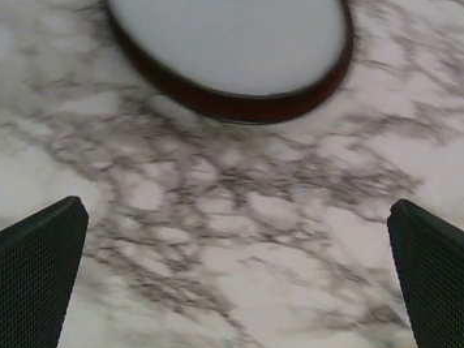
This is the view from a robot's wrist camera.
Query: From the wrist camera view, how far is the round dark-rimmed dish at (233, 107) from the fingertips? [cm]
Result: 21
